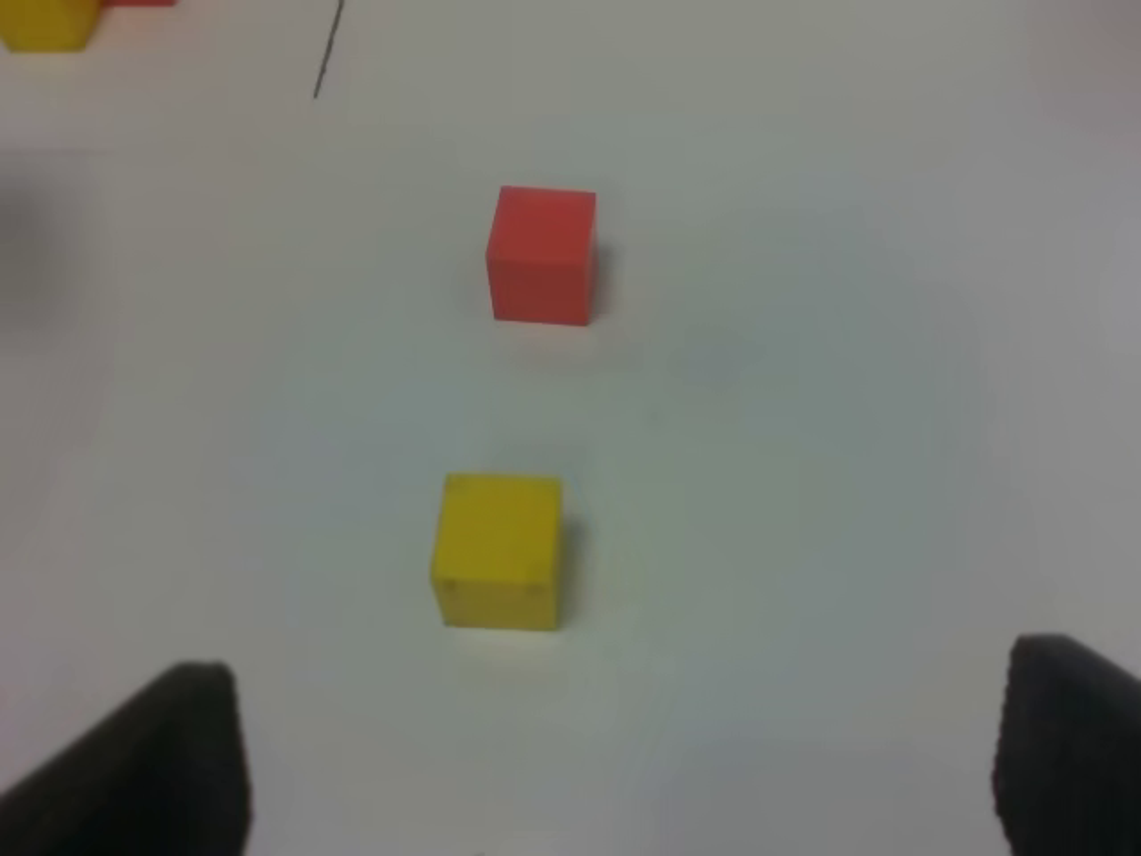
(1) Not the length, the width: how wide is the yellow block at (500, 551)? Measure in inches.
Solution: 1.7 inches
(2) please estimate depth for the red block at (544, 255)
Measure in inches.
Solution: 17.2 inches
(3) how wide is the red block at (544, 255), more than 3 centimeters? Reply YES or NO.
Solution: YES
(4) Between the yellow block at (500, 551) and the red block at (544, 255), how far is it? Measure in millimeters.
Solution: 135 millimeters
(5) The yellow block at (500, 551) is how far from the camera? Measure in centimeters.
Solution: 36.2 centimeters
